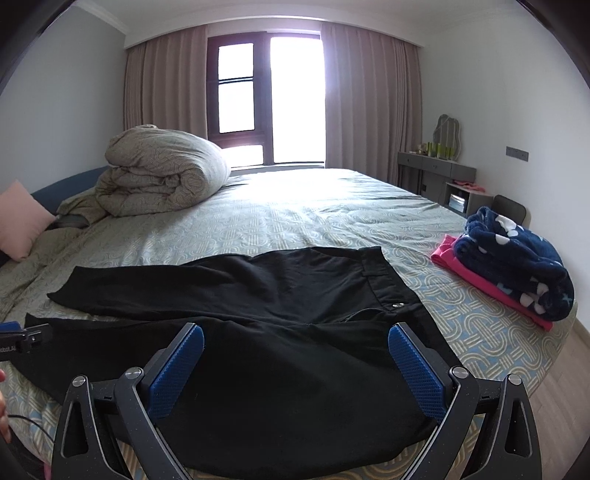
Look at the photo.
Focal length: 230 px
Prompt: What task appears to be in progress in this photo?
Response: Folding a pair of trousers.

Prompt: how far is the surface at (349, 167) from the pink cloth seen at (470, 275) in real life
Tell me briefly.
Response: That's roughly 9.2 feet.

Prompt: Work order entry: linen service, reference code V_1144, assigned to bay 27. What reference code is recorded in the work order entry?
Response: The recorded reference code is V_1144.

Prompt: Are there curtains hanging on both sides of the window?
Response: Yes, on both sides.

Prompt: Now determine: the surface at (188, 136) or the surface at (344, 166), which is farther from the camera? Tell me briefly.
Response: The farther one is the surface at (344, 166).

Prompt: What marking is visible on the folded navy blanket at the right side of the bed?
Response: The navy blanket is marked with white and lighter blue shapes.

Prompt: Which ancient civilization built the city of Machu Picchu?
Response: Machu Picchu was built by the Inca civilization.

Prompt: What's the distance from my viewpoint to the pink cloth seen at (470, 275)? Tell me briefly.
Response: Roughly 1.1 feet from the viewpoint.

